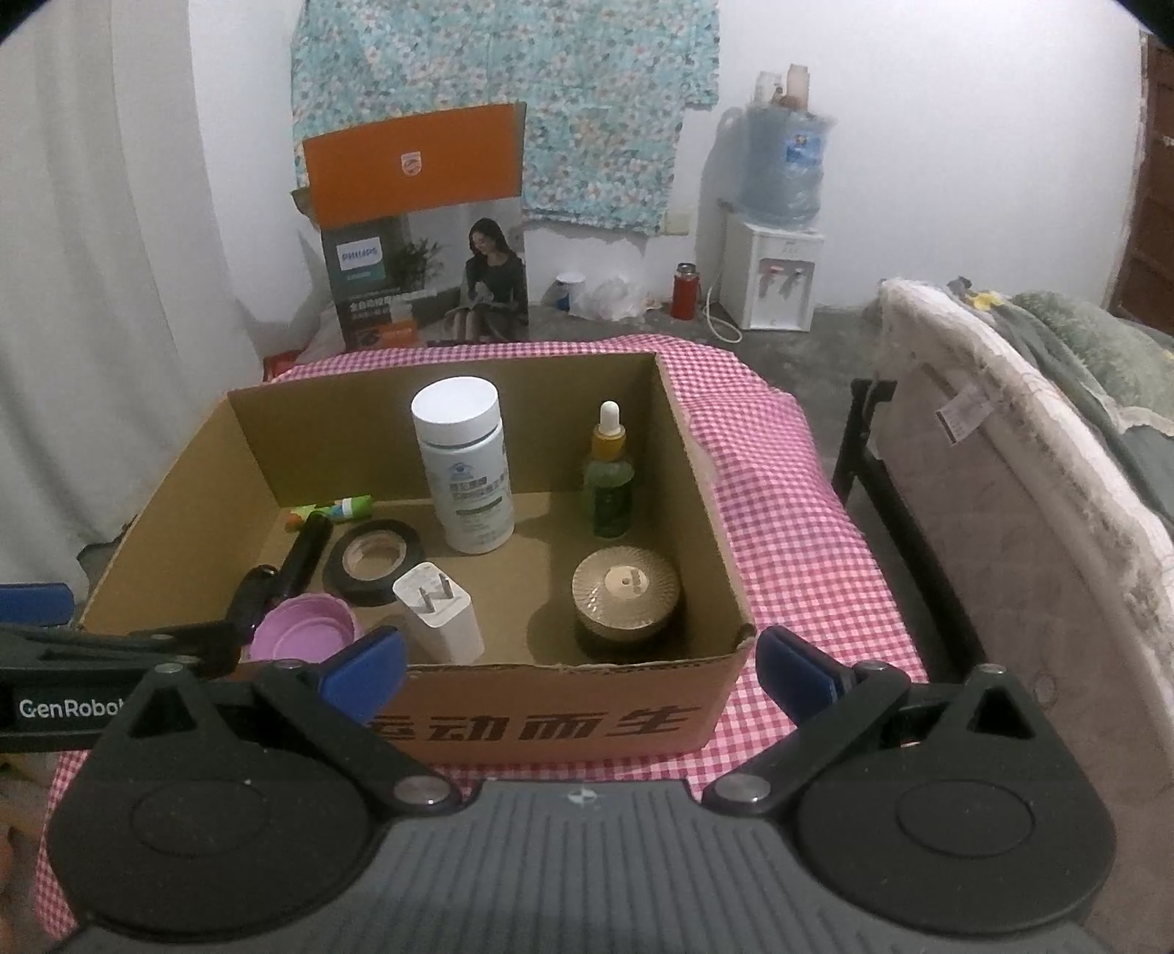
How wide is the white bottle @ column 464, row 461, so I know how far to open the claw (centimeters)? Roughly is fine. about 5 centimeters
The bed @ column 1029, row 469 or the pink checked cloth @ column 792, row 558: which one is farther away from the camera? the bed
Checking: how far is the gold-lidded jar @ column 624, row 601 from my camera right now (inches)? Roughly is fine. about 11 inches
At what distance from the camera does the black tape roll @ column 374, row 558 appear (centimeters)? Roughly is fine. about 34 centimeters
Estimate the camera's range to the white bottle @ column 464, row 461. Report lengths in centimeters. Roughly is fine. about 30 centimeters
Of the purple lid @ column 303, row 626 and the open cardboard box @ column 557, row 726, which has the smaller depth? the open cardboard box
